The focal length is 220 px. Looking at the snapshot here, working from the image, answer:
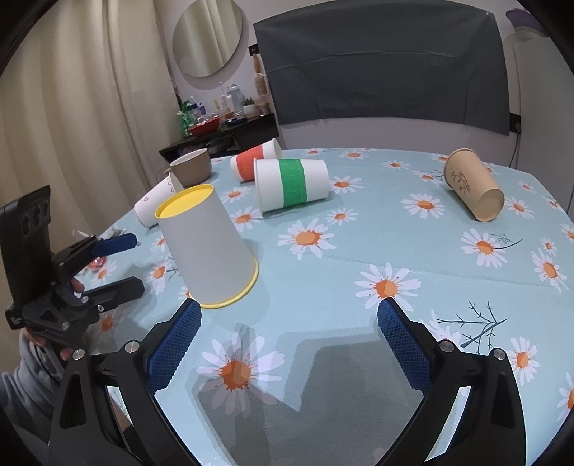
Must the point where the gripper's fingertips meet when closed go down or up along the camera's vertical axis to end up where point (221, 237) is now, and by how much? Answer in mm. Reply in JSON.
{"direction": "up", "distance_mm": 38}

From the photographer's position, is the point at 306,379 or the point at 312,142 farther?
the point at 312,142

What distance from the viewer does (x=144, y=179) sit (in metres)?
1.063

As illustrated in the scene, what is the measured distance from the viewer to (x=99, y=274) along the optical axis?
0.270 m

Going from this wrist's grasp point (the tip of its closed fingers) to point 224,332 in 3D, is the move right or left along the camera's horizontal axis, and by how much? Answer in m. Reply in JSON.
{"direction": "left", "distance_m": 0.051}

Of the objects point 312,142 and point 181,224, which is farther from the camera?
point 312,142

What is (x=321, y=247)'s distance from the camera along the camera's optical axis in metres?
0.222

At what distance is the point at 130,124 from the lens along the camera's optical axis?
877mm

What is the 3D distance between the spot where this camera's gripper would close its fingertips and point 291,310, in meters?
0.044

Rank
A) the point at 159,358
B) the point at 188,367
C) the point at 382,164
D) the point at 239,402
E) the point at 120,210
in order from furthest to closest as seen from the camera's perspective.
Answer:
the point at 120,210 → the point at 382,164 → the point at 188,367 → the point at 239,402 → the point at 159,358

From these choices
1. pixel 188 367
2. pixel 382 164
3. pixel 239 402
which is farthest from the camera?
pixel 382 164

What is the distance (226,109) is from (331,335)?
1.282 metres

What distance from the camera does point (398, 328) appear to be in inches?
3.24

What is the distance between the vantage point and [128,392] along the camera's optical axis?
0.133ft

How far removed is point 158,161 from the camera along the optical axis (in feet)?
3.678

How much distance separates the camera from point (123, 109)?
2.646 feet

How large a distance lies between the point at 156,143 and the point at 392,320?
142.6cm

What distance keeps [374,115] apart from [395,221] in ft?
2.664

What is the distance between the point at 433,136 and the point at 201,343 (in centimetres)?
103.9

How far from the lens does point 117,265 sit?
27.8 centimetres

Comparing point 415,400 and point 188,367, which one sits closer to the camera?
point 415,400

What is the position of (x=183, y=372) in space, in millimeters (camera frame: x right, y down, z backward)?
(-79, 103, -135)

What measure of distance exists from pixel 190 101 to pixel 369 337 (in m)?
1.498

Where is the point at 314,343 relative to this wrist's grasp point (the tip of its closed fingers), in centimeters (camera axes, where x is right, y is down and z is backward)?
(1.9, 3.7, -1.2)

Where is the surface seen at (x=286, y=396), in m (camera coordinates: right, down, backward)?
(0.000, 0.100, -0.113)

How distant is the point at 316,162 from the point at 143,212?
11.58 inches

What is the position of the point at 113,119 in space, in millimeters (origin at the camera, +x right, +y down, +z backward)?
(-932, -649, -782)
